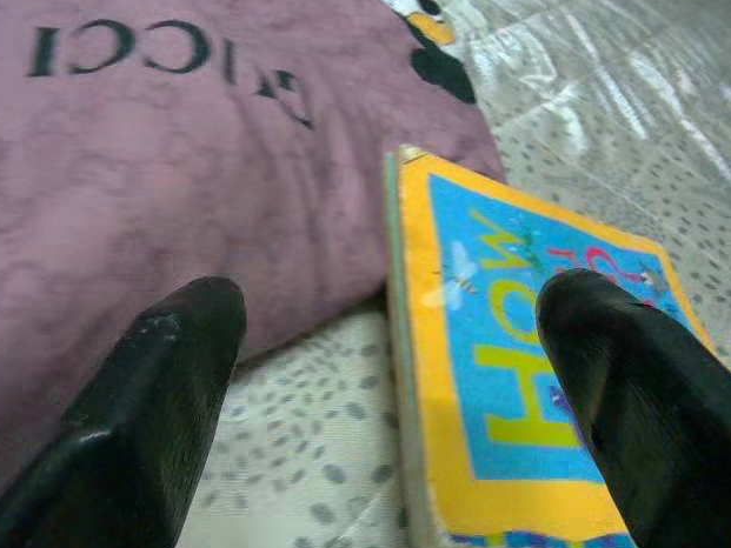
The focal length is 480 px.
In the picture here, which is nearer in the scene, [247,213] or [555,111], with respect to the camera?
[247,213]

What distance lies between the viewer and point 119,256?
111mm

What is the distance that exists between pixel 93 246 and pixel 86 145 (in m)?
0.03

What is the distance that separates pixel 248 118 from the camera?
0.15 metres

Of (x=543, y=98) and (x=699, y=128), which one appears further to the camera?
(x=699, y=128)

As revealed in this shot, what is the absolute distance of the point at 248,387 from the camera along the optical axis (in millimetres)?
165

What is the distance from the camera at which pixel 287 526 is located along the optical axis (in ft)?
0.48

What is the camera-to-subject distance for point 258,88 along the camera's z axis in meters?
0.16

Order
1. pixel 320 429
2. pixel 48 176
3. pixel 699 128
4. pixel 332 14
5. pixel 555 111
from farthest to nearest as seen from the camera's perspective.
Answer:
pixel 699 128, pixel 555 111, pixel 332 14, pixel 320 429, pixel 48 176

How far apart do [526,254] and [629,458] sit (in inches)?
6.27

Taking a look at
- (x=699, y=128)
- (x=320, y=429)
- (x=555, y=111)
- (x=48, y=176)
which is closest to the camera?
(x=48, y=176)

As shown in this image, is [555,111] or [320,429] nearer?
[320,429]

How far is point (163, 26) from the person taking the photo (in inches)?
5.98

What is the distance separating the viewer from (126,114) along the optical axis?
0.13 meters

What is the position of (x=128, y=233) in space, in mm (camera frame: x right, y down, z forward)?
(-56, -10, 114)

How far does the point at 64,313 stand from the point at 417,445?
0.10 meters

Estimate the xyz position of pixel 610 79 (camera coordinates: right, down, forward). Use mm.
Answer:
(235, -187, 458)

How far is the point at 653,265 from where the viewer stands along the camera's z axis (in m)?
0.28

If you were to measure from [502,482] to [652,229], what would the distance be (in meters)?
0.25

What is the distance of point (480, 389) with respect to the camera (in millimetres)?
164

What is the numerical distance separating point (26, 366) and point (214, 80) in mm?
96

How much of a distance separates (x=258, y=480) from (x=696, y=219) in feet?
1.15

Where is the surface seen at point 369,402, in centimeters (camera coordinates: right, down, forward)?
(0.1, 4.7, 17.4)
